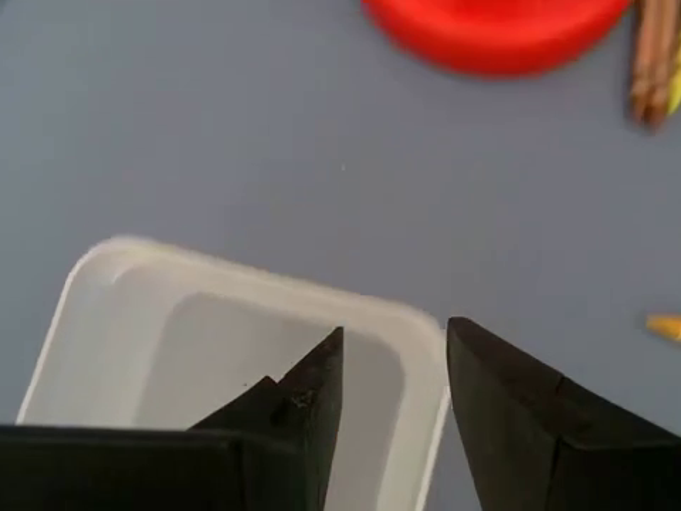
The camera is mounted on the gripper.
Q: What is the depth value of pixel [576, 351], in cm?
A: Approximately 19.8cm.
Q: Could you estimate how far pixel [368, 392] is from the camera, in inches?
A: Maybe 7.8in.
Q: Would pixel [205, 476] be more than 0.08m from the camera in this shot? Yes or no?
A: no
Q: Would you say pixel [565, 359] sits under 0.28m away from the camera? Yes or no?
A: yes
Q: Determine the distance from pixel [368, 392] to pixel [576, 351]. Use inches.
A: Roughly 3.6in in a straight line.
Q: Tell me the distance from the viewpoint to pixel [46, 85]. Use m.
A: The depth is 0.243m.
